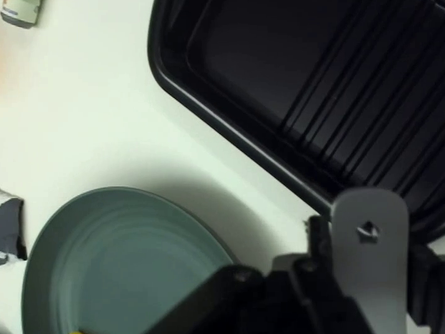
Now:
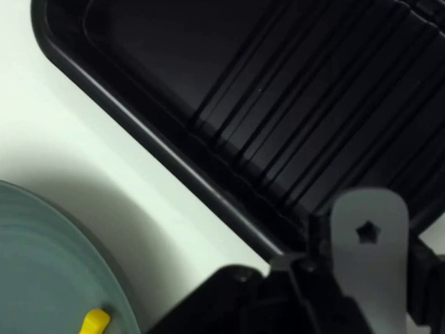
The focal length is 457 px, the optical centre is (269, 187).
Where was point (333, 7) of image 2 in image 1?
[394, 22]
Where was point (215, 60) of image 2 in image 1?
[296, 77]
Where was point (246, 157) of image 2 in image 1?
[327, 154]
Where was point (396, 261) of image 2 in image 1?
on the gripper
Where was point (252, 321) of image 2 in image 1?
on the gripper
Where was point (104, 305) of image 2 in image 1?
hidden
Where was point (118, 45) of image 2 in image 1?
[215, 72]
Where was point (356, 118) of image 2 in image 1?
[420, 114]
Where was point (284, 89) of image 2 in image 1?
[356, 95]
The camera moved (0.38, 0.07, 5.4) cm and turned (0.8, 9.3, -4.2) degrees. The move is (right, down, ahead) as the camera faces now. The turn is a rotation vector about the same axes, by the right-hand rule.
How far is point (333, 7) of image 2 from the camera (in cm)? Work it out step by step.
Match in image 1: (394, 22)
Lens distortion: small
Corrected for the turn = (394, 22) rotated by (-0.8, -9.3, 4.2) degrees = (328, 41)
Parallax in y = 41 − 7 = 34 px
Pixels from centre = 41 − 187 = -146 px
Depth = (focal length × move down − pixels from centre × move ahead) / parallax = (457 × 0.07 − (-146) × 5.4) / 34 = (31.99 − (-788.4)) / 34 = 820.39 / 34 = 24.1 cm
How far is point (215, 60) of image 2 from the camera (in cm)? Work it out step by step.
Match in image 1: (296, 77)
Lens distortion: small
Corrected for the turn = (296, 77) rotated by (-0.8, -9.3, 4.2) degrees = (229, 83)
Parallax in y = 83 − 60 = 23 px
Pixels from centre = 83 − 187 = -104 px
Depth = (focal length × move down − pixels from centre × move ahead) / parallax = (457 × 0.07 − (-104) × 5.4) / 23 = (31.99 − (-561.6)) / 23 = 593.59 / 23 = 25.8 cm
